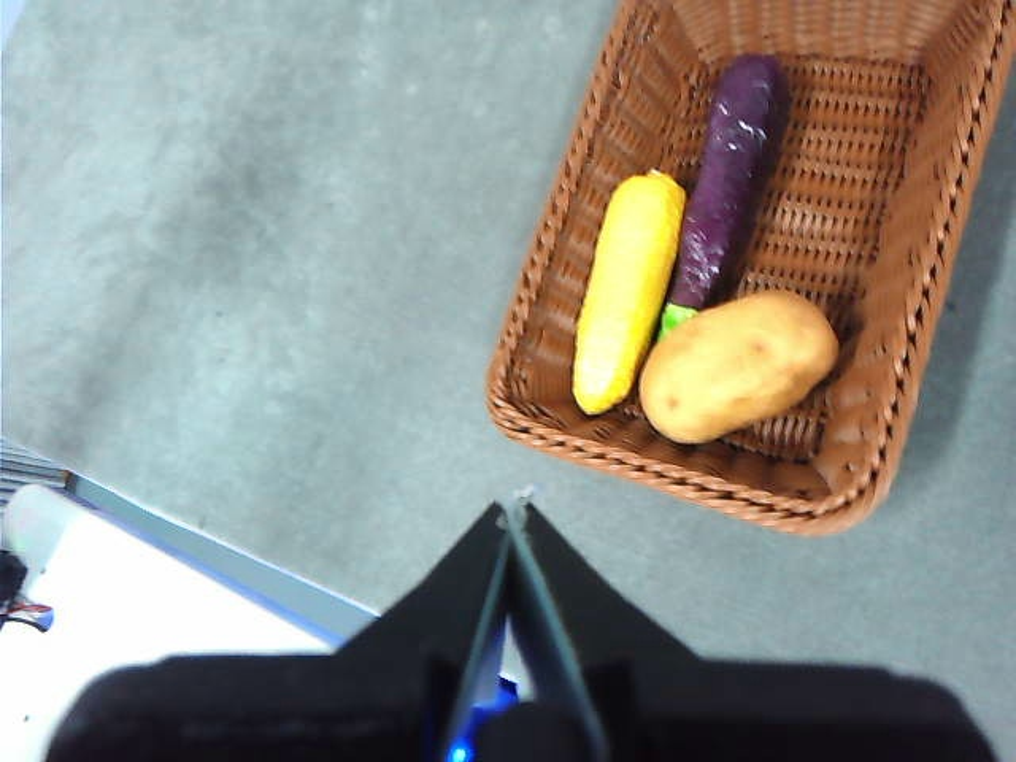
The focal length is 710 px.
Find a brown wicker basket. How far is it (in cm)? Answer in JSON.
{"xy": [897, 80], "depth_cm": 38.6}
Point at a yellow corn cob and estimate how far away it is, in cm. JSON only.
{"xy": [637, 246], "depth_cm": 36.9}
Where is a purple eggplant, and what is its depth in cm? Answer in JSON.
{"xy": [746, 130], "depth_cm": 36.2}
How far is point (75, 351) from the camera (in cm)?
60.0
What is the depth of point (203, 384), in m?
0.53
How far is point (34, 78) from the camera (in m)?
0.74
